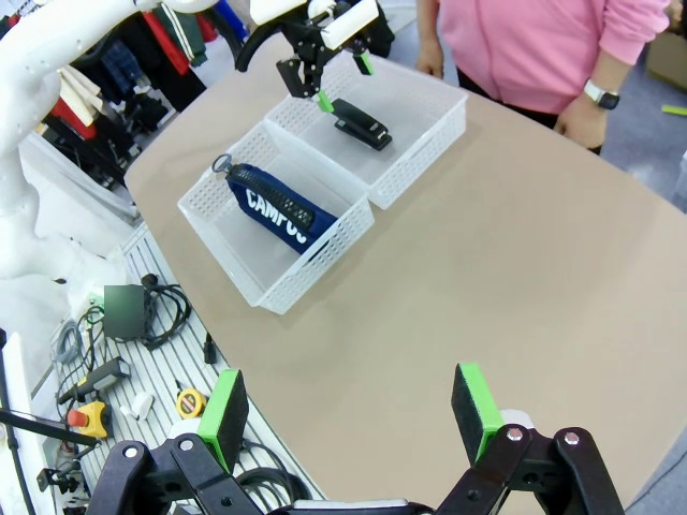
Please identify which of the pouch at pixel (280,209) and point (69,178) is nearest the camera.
The pouch at pixel (280,209).
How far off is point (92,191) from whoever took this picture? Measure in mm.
Approximately 1939 mm.
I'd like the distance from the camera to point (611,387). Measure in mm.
Approximately 356 mm.
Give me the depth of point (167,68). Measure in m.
Approximately 1.61 m.
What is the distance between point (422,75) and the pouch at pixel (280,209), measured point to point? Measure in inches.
Approximately 12 in.
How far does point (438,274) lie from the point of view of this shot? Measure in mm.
Approximately 496 mm.
